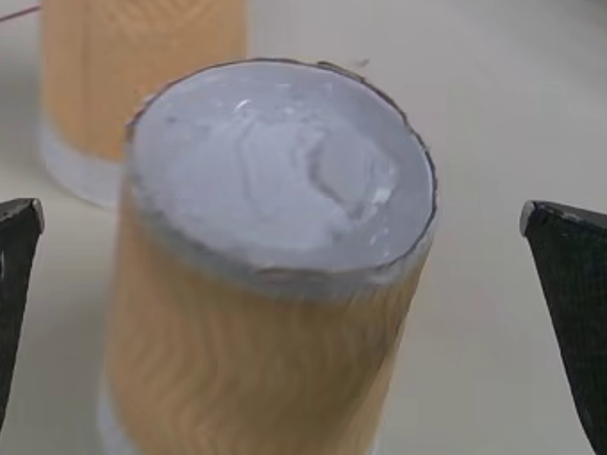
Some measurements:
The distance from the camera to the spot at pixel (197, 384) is 116 mm.
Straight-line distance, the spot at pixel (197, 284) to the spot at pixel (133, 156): 24 mm.
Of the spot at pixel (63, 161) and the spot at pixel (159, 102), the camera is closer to the spot at pixel (159, 102).
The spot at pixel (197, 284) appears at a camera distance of 104 mm.
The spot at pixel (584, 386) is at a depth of 94 mm.
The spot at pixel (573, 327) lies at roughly 96 mm from the camera.
